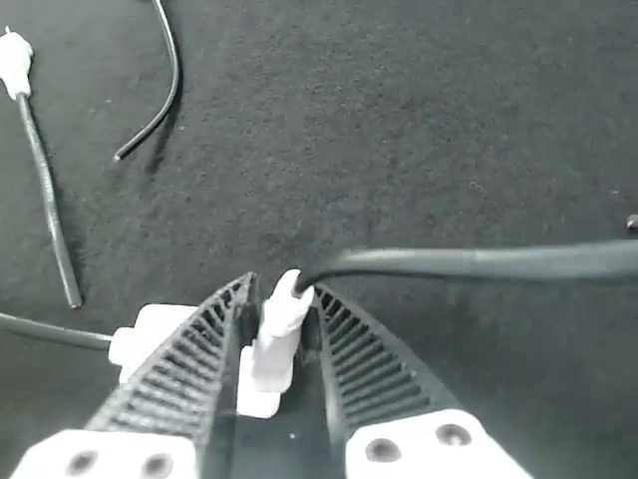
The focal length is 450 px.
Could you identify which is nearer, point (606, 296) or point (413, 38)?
point (606, 296)

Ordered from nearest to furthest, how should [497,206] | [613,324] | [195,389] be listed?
[195,389] → [613,324] → [497,206]

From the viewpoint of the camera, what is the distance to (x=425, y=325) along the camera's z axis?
15.4 centimetres

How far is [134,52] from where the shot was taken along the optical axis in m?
0.237

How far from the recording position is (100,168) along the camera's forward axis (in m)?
0.206

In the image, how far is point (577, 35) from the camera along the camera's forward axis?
194 mm

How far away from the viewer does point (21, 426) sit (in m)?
0.161

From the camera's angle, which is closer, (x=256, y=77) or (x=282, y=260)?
(x=282, y=260)

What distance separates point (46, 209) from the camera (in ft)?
0.643

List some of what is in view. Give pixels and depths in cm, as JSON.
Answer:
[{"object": "socket", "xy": [151, 334], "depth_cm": 14.8}, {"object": "plug", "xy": [277, 330], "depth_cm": 11.8}]

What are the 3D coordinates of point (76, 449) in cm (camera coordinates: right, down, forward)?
(-3.9, 3.5, 7.4)

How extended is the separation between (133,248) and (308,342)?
3.86 inches

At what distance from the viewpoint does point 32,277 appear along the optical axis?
0.187 m

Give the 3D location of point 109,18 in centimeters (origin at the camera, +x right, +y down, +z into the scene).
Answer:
(-11.4, -12.0, 25.3)

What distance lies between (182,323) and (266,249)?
0.070 metres

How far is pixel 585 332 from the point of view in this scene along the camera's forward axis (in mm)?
145

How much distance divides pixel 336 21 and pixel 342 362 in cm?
18.1

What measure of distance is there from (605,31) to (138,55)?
0.720 ft
